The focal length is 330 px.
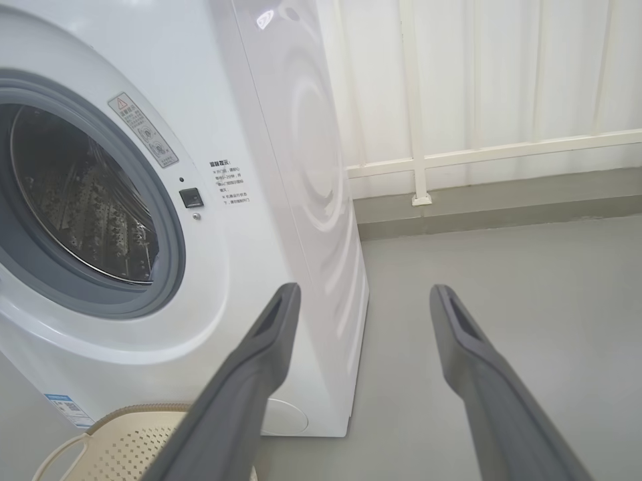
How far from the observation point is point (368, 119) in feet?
4.16

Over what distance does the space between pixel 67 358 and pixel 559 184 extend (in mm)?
1506

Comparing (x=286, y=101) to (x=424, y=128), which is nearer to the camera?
(x=286, y=101)

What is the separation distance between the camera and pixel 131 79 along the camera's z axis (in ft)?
1.08

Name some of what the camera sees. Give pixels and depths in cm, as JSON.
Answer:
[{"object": "white railing", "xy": [531, 147], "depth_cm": 112.9}]

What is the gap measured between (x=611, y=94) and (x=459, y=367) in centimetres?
142.9

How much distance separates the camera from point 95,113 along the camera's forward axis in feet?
1.24

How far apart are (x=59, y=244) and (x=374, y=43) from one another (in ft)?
3.57

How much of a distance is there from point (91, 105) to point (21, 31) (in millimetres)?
87

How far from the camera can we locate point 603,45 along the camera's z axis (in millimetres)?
979

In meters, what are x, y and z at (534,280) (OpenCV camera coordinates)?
(0.573, 0.107, 0.823)

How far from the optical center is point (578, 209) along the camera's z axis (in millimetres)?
1024

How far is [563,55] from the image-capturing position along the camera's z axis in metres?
1.02

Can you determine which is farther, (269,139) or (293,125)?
(293,125)

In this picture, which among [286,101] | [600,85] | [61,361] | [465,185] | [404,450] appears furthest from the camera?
[465,185]

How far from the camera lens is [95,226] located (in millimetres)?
583

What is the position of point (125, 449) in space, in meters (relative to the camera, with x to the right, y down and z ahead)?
(-0.347, 0.369, 0.572)

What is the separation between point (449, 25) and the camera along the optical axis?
3.539 feet
